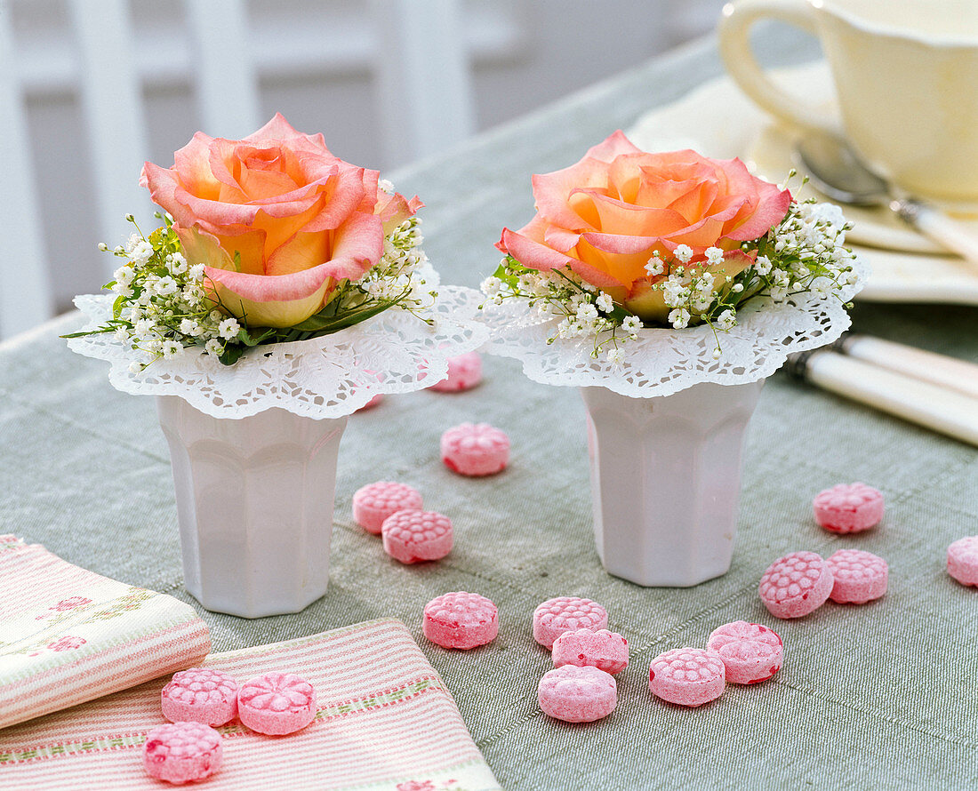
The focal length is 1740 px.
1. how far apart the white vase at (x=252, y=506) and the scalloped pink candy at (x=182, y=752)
Just about 8.8 cm.
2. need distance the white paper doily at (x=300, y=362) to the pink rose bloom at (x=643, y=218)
roughly 9.9 cm
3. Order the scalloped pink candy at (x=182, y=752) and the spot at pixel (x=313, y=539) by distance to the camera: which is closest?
The scalloped pink candy at (x=182, y=752).
